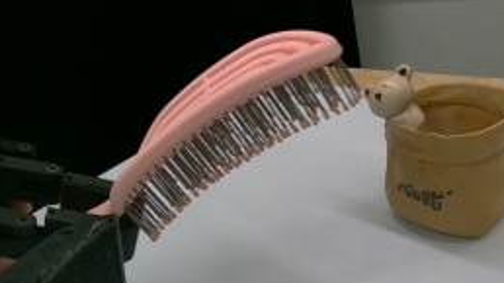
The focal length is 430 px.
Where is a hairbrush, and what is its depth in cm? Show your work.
Location: (227, 116)
Edges: (106, 204), (338, 49)
Apparent size = √((338 - 106)² + (204 - 49)²) = 279 px
Real size ≈ 12.1 cm
Depth = focal length · real size / apparent size = 430 · 12.1 / 279 = 18.6 cm
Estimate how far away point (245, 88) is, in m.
0.170
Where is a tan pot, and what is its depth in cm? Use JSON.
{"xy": [454, 157], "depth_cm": 23.6}
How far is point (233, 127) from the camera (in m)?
0.184
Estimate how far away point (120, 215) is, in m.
0.196
